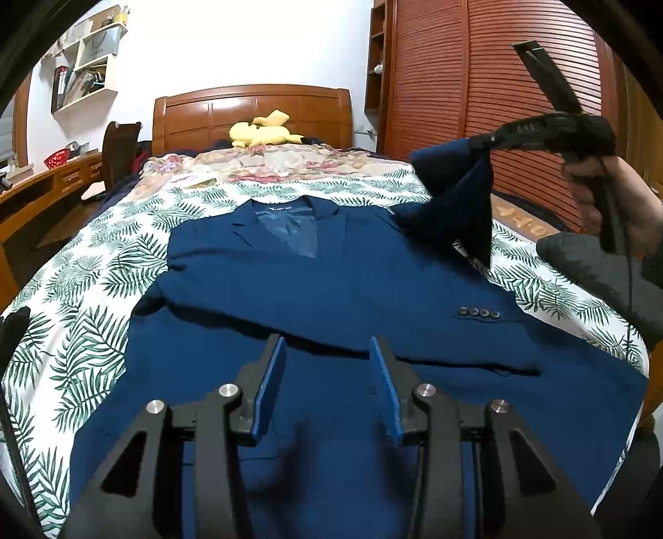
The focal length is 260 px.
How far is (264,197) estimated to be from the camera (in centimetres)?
63.9

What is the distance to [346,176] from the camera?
36.08 inches

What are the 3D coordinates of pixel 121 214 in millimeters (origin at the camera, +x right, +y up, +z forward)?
(-638, 186, 569)

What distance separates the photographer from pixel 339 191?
704 millimetres

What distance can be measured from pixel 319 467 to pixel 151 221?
0.550 meters

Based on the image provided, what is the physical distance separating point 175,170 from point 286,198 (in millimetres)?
904

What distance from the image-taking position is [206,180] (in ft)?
2.744

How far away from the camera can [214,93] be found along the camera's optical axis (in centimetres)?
129.2

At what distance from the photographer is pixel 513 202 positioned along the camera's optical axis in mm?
661

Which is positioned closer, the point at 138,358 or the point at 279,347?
the point at 279,347

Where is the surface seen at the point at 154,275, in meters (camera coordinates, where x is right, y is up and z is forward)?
(-0.258, 0.000, 0.311)

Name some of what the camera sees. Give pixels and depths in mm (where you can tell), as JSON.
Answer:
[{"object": "floral blanket", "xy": [269, 164]}, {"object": "navy blue suit jacket", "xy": [315, 290], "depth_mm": 285}, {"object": "slatted wardrobe", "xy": [497, 83]}, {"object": "wooden headboard", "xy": [253, 112], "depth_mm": 1420}, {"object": "wooden desk", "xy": [37, 195]}, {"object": "leaf-print bedspread", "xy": [95, 265]}]

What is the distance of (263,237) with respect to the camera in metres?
0.419

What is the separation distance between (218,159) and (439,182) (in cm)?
127.8

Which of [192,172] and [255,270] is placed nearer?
[255,270]

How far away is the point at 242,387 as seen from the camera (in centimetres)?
7.8

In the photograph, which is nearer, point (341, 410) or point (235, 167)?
point (341, 410)

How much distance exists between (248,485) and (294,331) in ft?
0.450
